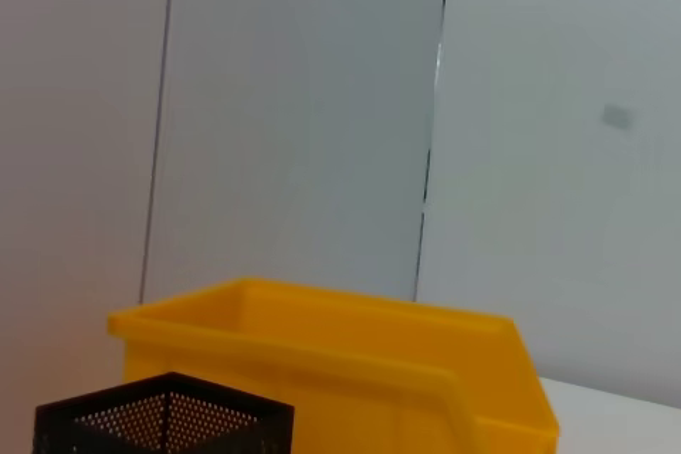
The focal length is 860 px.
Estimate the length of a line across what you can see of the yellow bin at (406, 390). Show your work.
Physical size ~ 24.5 cm
Edge pixels: (125, 358), (554, 422)
Size in pixels = sqrt((554 - 125)**2 + (422 - 358)**2) = 434 px
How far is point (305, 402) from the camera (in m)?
0.42
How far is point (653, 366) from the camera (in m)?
0.84
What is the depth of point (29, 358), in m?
0.49
